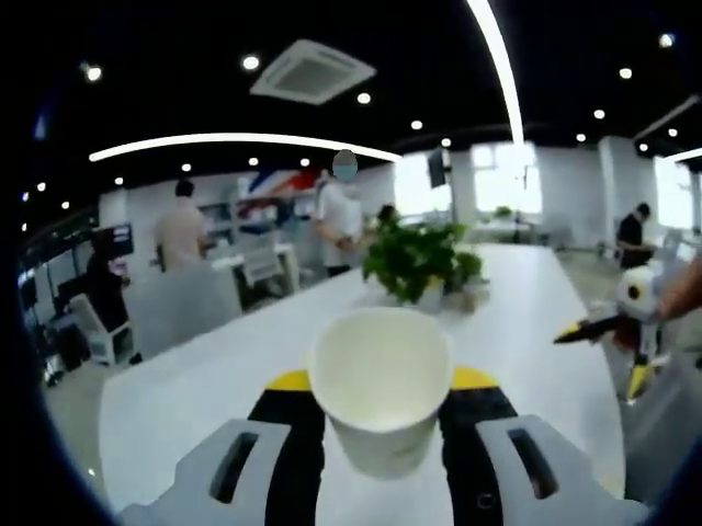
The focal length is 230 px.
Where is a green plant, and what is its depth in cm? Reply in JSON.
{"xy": [412, 256], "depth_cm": 61.4}
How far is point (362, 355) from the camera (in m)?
0.096
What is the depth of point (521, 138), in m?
3.615
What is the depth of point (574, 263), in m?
3.006
